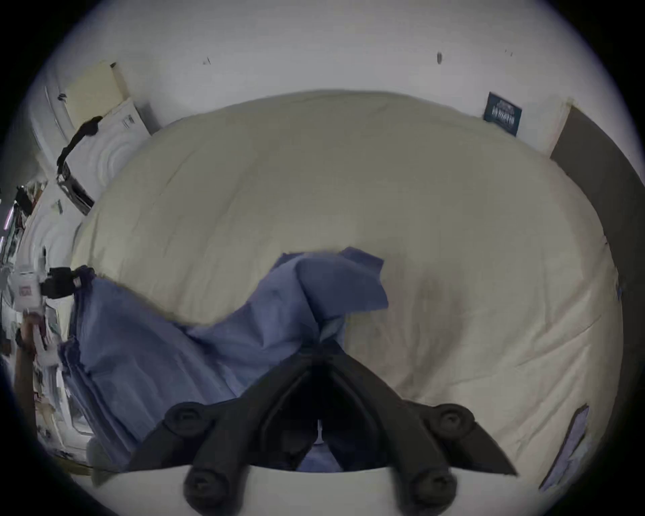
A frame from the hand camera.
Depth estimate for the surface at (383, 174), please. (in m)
0.218m.
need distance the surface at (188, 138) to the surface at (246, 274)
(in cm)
54.3cm.
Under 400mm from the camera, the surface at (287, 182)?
Yes.
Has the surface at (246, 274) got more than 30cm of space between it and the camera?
No.
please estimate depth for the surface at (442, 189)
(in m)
0.202m.
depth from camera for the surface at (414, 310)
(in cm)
14.0cm.
